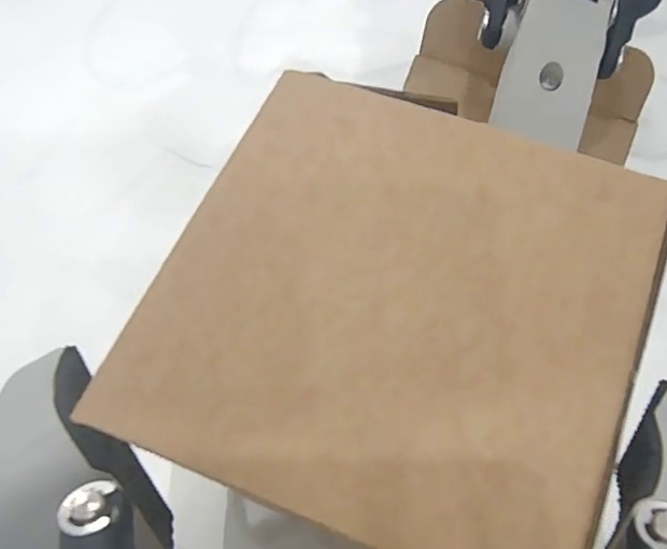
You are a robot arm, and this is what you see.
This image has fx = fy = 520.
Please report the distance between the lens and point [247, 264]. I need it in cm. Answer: 9.7
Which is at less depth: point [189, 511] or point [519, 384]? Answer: point [519, 384]
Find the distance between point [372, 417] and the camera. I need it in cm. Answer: 8.0
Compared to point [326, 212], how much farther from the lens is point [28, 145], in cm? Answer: 14.2
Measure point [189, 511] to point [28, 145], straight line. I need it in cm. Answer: 18.5
